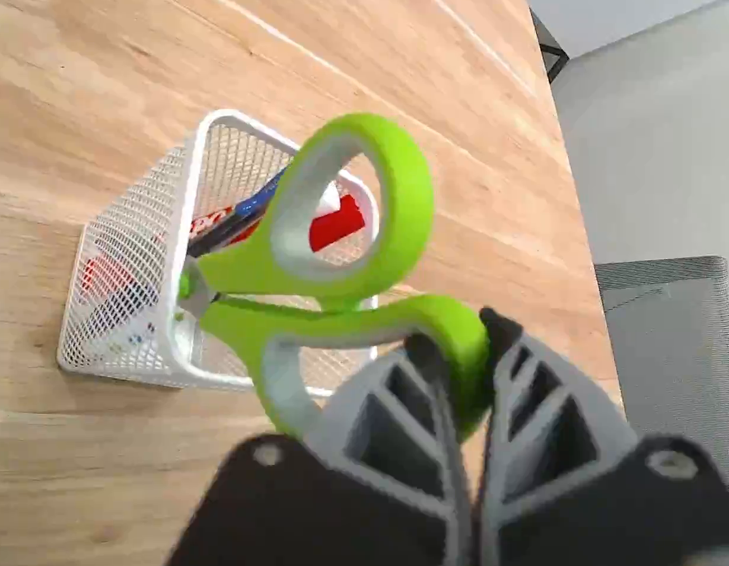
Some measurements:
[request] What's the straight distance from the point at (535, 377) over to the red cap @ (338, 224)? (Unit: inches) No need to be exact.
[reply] 7 inches
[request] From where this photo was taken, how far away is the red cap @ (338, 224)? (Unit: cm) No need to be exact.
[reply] 26 centimeters
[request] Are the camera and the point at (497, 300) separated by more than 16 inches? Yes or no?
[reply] Yes
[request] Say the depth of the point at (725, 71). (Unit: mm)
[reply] 2271 millimeters
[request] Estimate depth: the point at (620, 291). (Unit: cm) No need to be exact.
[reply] 105 centimeters
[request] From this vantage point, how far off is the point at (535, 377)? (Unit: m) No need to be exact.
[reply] 0.10 meters
